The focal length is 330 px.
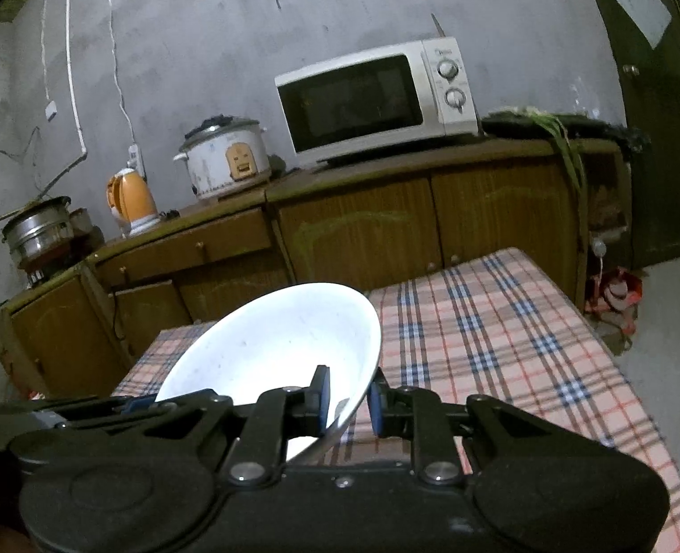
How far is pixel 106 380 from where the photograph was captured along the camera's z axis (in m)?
1.025

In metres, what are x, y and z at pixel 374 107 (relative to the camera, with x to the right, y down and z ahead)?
(0.078, -0.397, 0.707)

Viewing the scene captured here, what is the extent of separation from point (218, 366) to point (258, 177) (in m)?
0.858

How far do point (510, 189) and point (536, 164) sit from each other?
0.090 m

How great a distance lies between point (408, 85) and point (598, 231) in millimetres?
682

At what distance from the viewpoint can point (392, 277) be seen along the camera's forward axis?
0.794m

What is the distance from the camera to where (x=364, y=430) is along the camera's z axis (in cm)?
37.2

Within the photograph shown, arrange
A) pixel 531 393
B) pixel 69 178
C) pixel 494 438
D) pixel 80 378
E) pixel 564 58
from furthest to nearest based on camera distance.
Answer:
1. pixel 69 178
2. pixel 80 378
3. pixel 564 58
4. pixel 531 393
5. pixel 494 438

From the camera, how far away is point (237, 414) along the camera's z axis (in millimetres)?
84

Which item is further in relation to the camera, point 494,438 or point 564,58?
point 564,58

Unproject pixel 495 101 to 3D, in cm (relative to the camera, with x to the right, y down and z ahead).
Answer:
(54.4, -62.7, 96.8)

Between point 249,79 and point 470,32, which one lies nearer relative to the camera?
point 470,32

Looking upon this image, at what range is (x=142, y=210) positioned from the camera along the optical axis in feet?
3.243

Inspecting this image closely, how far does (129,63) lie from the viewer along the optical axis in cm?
106.2

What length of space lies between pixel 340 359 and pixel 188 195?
1355mm

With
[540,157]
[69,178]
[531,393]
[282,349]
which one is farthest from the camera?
[69,178]

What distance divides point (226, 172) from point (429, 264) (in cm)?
62.3

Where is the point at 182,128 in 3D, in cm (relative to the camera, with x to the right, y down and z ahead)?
(-65.5, -62.5, 118.0)

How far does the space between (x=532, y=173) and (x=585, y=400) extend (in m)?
0.526

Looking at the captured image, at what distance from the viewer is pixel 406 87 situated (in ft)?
2.201

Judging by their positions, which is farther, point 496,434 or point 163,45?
point 163,45

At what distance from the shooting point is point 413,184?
698 mm

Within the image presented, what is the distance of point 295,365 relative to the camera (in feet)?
0.665
